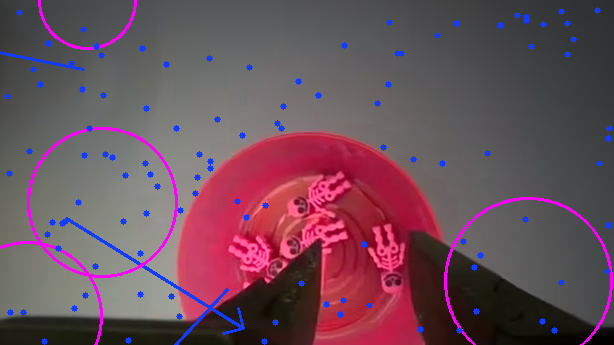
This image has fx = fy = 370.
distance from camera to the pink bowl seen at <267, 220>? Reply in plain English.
About 19.9 centimetres.
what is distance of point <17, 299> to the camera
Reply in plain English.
Close to 22.5 centimetres.
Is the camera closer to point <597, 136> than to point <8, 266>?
Yes
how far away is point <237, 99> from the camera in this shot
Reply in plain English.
Its depth is about 21.2 centimetres.
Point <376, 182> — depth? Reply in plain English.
It's roughly 17.6 centimetres from the lens.
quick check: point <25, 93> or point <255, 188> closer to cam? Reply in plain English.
Point <255, 188> is closer.
